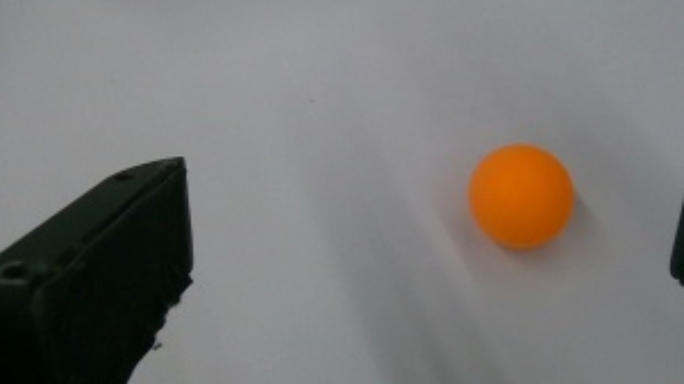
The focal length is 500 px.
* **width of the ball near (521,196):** 4 cm
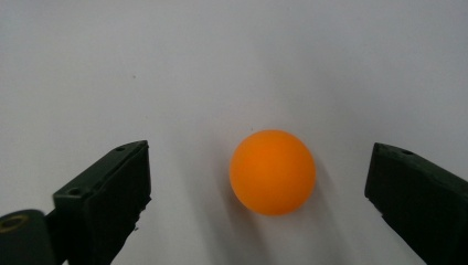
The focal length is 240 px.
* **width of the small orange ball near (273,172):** 4 cm
